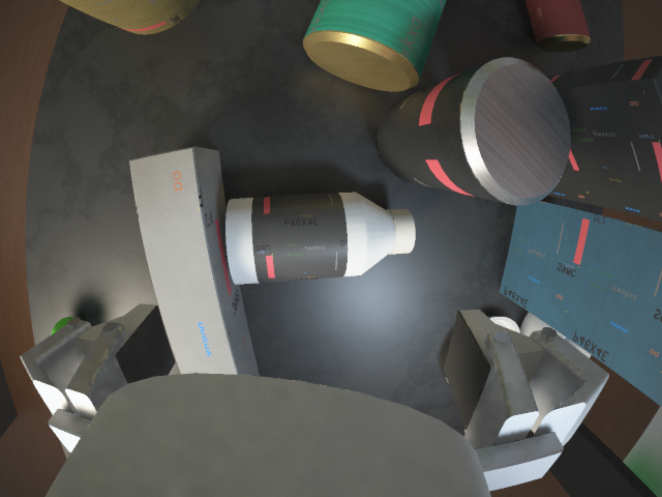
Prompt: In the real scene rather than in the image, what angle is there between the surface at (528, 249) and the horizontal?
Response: 90 degrees.

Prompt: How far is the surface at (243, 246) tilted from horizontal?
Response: 6 degrees.

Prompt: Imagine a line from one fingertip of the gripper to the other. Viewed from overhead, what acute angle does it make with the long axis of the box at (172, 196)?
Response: 85 degrees.

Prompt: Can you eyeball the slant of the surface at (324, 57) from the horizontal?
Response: 90 degrees.

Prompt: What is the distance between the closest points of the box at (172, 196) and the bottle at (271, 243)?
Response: 0.4 cm.

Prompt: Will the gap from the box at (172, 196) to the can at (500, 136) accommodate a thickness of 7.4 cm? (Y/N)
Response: Y.

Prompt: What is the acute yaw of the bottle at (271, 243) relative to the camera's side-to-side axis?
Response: 2 degrees.

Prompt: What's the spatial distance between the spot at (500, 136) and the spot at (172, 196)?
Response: 15.3 cm.

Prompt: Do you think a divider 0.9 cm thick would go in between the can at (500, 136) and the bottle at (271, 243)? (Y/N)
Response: Y.

